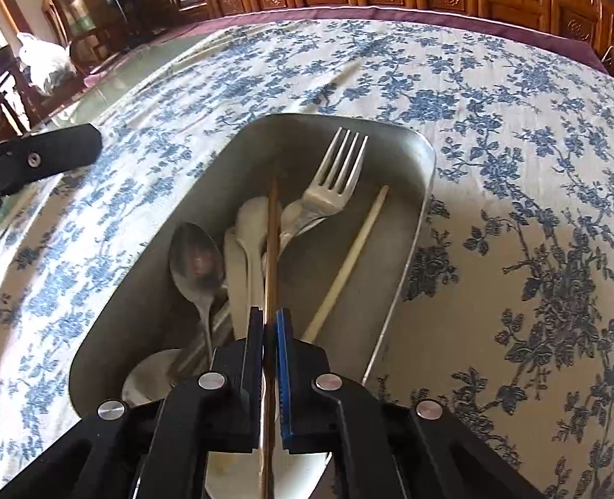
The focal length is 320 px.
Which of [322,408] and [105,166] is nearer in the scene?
[322,408]

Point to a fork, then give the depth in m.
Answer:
(337, 180), 0.189 m

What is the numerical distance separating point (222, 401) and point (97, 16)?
191.3 cm

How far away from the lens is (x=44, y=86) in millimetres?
1078

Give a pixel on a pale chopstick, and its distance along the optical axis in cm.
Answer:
(350, 263), 18.1 cm

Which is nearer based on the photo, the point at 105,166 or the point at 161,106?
the point at 105,166

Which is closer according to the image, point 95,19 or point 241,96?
point 241,96

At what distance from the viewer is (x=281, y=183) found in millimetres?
229

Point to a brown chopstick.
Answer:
[271,242]

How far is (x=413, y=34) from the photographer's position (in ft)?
1.284

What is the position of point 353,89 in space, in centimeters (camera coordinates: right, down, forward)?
(5.3, -16.6, 30.5)

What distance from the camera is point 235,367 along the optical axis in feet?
0.281

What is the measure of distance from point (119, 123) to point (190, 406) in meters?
0.455

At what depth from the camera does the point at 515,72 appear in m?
0.294

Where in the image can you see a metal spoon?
(196, 263)

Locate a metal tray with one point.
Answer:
[420, 180]

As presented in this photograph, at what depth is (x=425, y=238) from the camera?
189 mm

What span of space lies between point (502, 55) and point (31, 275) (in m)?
0.631

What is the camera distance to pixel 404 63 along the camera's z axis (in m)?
0.328

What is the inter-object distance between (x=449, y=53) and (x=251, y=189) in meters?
0.336

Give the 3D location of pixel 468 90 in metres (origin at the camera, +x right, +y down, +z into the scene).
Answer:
(0.175, -0.163, 0.278)

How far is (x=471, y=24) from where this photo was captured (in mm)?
675
